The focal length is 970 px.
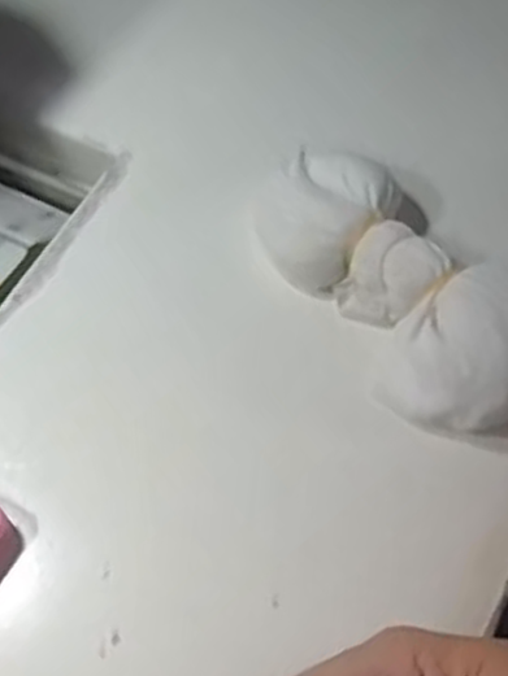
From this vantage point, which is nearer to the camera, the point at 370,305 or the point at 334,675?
the point at 334,675

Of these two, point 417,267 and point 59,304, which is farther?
point 59,304

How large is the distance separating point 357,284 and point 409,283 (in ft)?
0.106

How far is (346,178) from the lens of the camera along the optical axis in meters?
0.459

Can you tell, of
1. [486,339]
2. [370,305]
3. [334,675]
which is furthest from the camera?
[370,305]

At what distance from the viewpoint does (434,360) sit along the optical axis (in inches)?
16.14

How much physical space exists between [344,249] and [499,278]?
7.2 cm

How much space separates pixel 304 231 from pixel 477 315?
90mm

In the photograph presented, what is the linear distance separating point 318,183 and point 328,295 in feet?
0.175

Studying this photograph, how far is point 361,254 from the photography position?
44.1 centimetres

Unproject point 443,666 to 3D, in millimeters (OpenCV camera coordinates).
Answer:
(51, 89, 262)

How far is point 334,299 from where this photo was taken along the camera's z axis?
45.6cm

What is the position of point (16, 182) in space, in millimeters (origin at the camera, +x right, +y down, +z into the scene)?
(-128, -84, 524)

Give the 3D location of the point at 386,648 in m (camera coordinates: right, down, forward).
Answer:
(0.036, 0.085, 0.265)

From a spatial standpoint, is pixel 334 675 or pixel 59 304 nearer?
pixel 334 675

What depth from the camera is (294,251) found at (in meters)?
0.451

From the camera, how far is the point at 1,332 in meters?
0.453

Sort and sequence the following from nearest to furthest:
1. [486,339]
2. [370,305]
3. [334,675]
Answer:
[334,675]
[486,339]
[370,305]

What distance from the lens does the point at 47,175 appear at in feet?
1.726

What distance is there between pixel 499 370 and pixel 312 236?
106mm

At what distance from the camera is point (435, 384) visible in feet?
1.346

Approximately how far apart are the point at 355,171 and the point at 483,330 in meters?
0.105

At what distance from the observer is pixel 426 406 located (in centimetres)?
41.6
